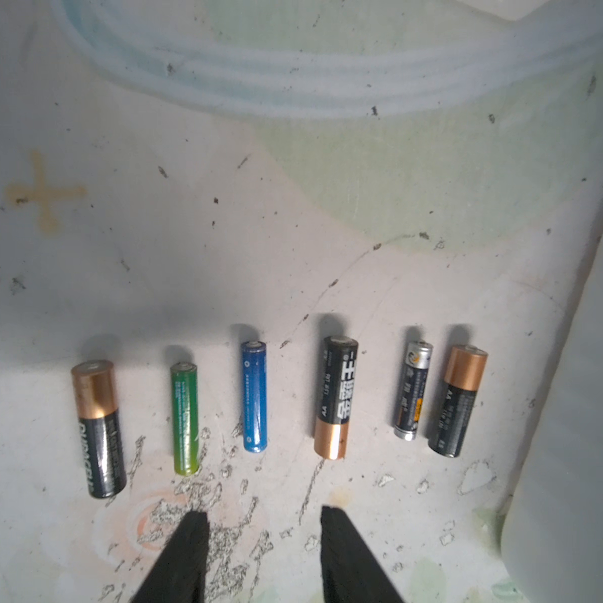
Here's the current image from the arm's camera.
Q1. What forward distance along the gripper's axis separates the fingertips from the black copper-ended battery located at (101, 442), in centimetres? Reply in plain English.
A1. The black copper-ended battery located at (101, 442): 2.9 centimeters.

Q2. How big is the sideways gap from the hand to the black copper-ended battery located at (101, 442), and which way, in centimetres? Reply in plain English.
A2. Should be 6.0 centimeters left.

